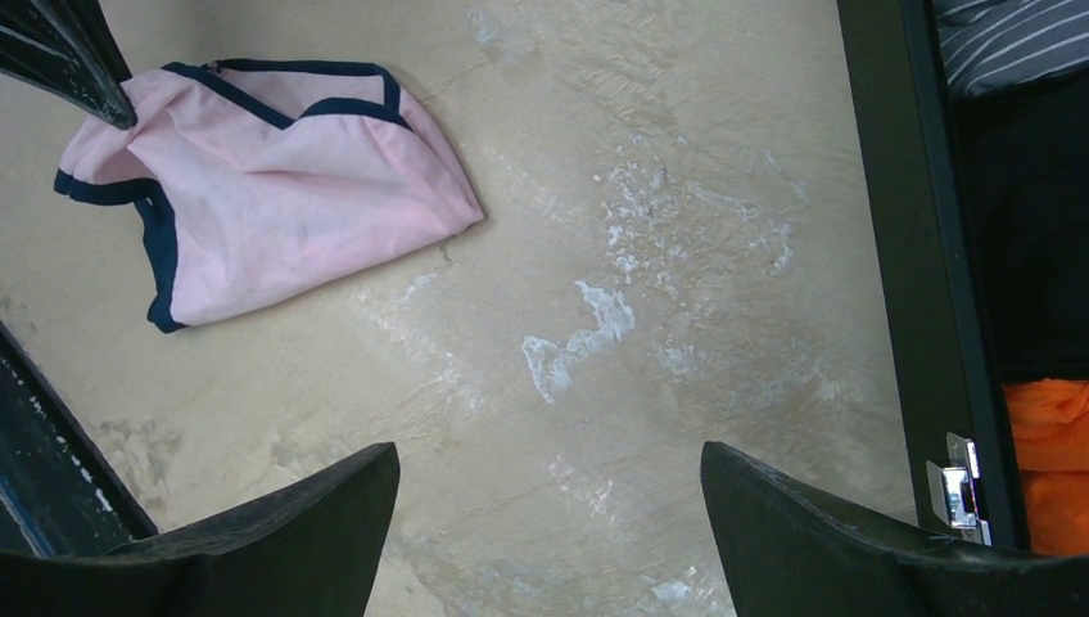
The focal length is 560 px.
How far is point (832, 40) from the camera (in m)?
0.229
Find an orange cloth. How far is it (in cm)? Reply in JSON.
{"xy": [1049, 404], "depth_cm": 15.5}
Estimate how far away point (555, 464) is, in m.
0.262
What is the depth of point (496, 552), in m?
0.270
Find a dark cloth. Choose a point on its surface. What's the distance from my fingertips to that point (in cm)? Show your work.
Where the fingertips would meet: at (545, 453), depth: about 14.6 cm
Dark cloth: at (1022, 131), depth: about 16.2 cm
Forward = object depth - fingertip depth = 16.2 - 14.6 = 1.6 cm
Right of the fingertips: about 14.0 cm
Down from the fingertips: about -9.0 cm
Distance = sqrt(forward^2 + right^2 + down^2) = sqrt(1.6^2 + 14.0^2 + (-9.0)^2) = 16.7 cm
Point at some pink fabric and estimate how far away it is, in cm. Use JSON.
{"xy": [307, 199], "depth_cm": 29.8}
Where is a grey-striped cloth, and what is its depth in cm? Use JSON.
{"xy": [1015, 41], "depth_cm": 16.0}
